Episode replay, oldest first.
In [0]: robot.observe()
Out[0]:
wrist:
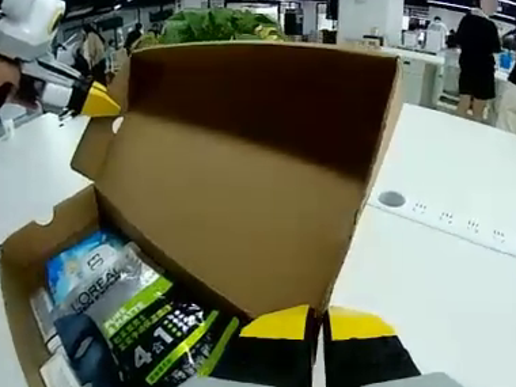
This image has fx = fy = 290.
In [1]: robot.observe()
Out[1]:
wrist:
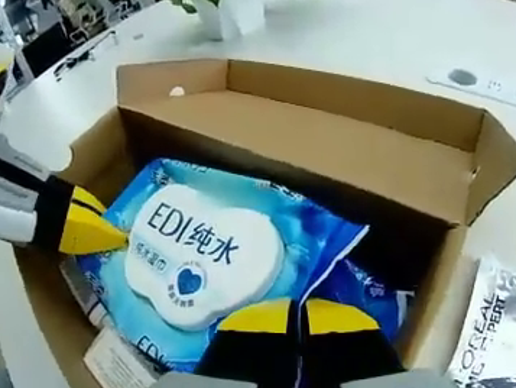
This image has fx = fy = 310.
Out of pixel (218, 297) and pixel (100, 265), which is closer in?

I'd say pixel (218, 297).

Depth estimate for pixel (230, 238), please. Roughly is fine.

0.15 metres.

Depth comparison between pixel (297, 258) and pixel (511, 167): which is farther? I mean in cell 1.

I think pixel (297, 258).

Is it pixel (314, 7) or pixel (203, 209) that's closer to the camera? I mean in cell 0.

It looks like pixel (203, 209) is nearer.

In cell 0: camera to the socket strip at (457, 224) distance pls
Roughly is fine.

Roughly 0.32 metres.

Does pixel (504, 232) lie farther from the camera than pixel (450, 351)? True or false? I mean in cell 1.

true

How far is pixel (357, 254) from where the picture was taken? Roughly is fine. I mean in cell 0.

The depth is 0.31 metres.

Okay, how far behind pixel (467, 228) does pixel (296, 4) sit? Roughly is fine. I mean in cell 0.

Roughly 4.96 metres.

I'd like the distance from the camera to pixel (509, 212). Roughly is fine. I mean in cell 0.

Its depth is about 0.32 metres.

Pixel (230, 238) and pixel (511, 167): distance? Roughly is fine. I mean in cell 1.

I'd say 0.13 metres.

